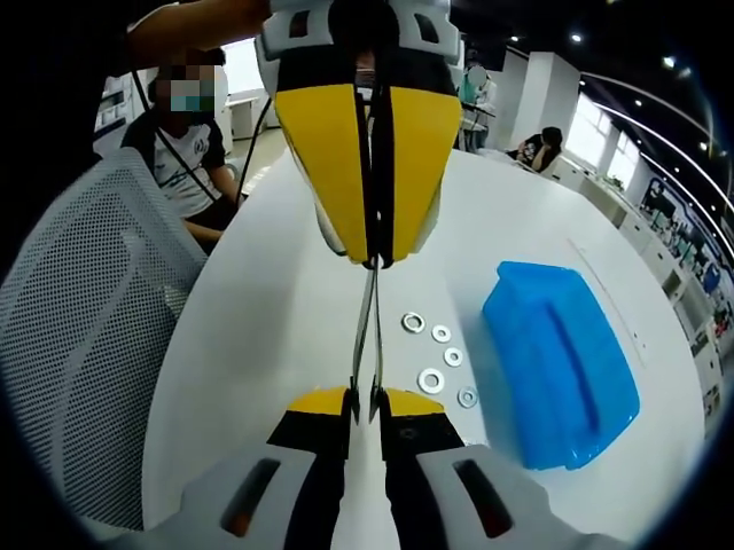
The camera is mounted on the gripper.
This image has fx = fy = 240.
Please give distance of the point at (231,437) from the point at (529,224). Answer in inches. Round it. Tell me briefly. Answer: roughly 19 in
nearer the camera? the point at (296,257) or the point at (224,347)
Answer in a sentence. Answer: That's the point at (224,347).
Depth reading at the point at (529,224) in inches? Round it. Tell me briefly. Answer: 14 in, roughly.
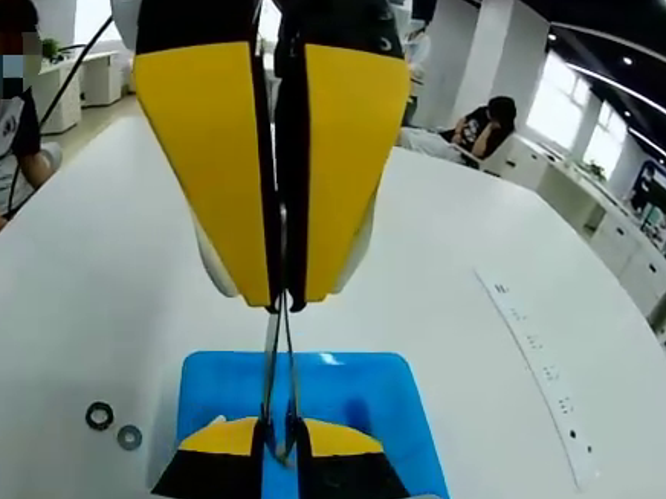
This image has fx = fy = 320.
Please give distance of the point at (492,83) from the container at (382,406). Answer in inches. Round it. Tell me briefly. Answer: roughly 168 in
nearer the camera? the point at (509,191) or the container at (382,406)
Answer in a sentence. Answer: That's the container at (382,406).
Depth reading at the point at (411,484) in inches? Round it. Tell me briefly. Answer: 5 in, roughly.
